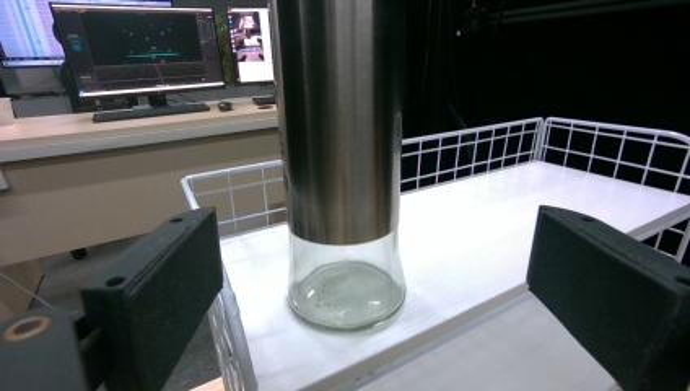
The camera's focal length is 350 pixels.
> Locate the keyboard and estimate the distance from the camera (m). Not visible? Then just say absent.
(148, 113), 1.431 metres
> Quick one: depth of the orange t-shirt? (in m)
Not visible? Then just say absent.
absent
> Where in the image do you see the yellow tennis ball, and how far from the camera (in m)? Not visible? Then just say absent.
absent
